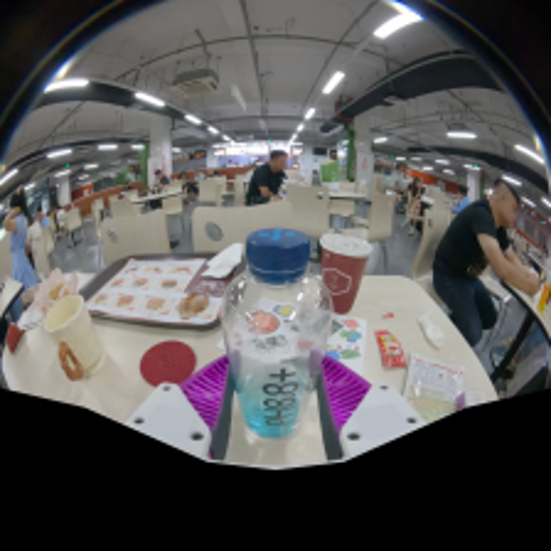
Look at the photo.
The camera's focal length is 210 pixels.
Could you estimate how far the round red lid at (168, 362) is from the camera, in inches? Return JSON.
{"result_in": 10.3}
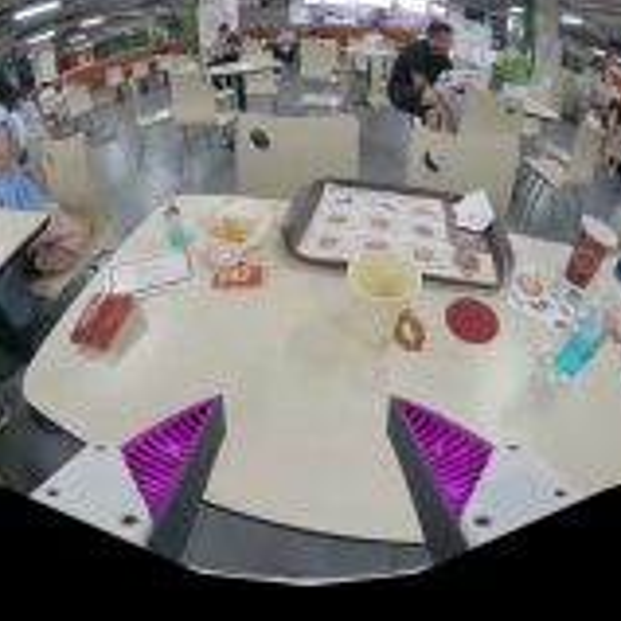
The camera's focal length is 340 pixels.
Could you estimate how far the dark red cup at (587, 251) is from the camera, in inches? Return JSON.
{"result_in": 18.5}
